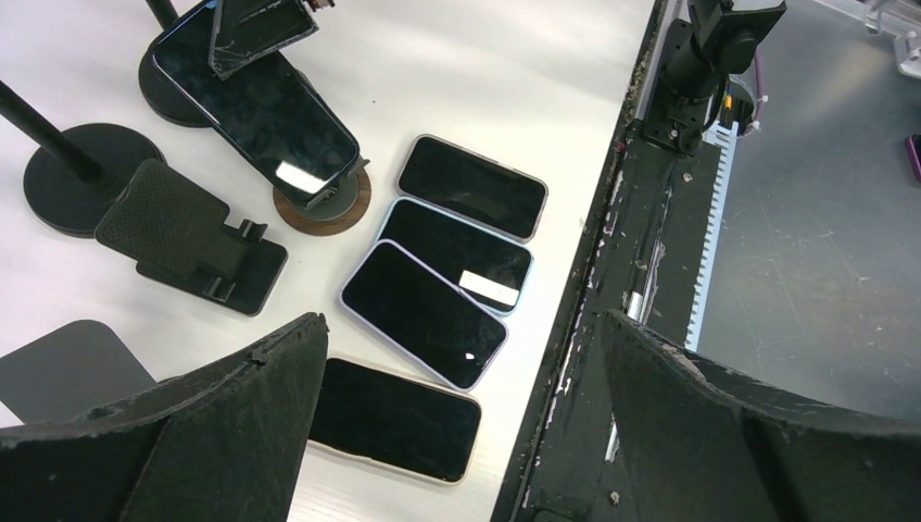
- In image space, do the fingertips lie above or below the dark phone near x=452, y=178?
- The fingertips appear below the dark phone near x=452, y=178 in the photo.
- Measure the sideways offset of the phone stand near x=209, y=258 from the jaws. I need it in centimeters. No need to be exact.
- 20 cm to the left to line up with the phone stand near x=209, y=258.
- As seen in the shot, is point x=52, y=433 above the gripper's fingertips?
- No.
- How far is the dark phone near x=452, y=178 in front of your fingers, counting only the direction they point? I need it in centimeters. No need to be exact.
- That'd be 29 cm.
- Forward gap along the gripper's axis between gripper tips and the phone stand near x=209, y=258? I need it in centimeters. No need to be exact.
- 15 cm.
